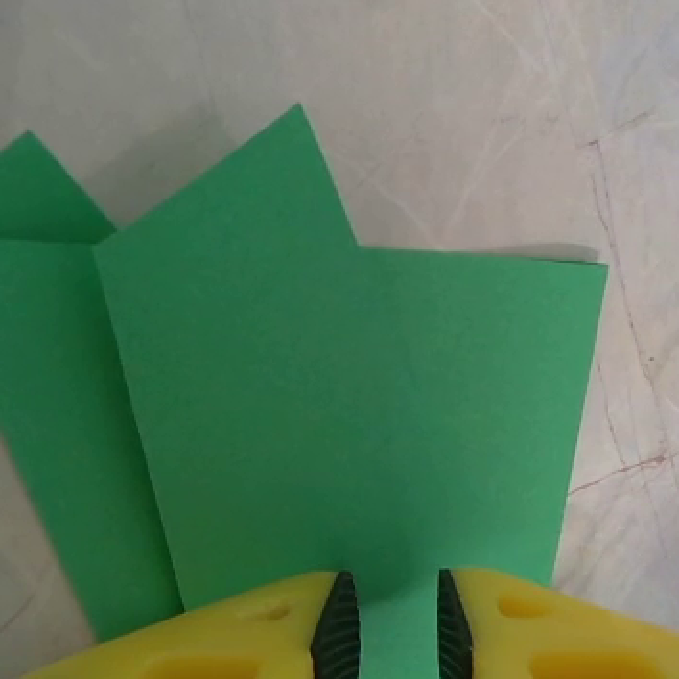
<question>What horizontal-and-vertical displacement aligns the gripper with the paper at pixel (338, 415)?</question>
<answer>Left 0.2 inches, up 1.0 inches</answer>
